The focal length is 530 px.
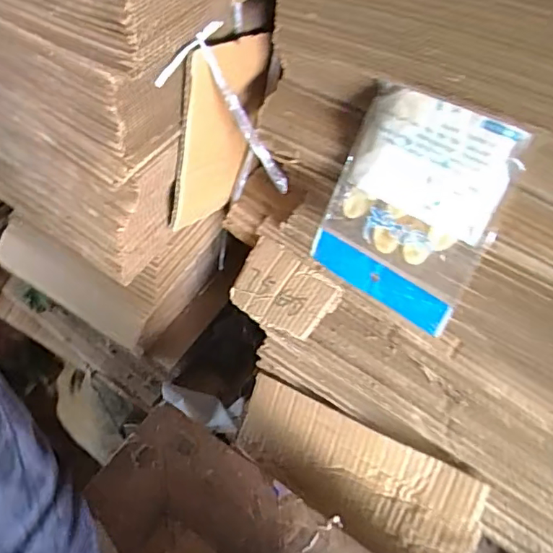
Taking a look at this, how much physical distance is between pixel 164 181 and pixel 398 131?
0.260 m

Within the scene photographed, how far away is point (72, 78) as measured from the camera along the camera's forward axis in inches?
19.01

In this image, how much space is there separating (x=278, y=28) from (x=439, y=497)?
45.0 cm

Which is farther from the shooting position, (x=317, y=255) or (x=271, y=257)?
(x=271, y=257)

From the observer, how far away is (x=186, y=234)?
643 mm

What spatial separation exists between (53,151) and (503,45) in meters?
0.456

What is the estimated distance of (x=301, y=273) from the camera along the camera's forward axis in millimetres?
581

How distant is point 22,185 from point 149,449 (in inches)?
14.28

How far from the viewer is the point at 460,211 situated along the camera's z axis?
39.5 centimetres

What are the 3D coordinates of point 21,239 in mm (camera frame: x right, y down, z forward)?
(-355, -52, 730)

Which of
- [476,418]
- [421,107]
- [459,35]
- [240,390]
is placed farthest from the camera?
[240,390]

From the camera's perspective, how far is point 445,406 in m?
0.503

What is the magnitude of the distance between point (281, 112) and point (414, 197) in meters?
0.169

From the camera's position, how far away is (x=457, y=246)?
1.334 feet

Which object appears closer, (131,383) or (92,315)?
(92,315)

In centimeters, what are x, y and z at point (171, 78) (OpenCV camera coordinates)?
(-9.9, -18.6, 49.3)

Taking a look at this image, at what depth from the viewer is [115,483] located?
21.38 inches

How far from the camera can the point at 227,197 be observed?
64.7 cm

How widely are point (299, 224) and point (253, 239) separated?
0.274 feet

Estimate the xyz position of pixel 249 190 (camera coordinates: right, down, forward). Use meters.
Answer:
(-0.033, -0.105, 0.640)

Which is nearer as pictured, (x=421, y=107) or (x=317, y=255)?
(x=421, y=107)

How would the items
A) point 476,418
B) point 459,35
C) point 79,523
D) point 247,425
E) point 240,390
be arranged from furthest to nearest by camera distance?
point 240,390 > point 247,425 > point 476,418 > point 459,35 > point 79,523

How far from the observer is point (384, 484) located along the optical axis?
526 mm
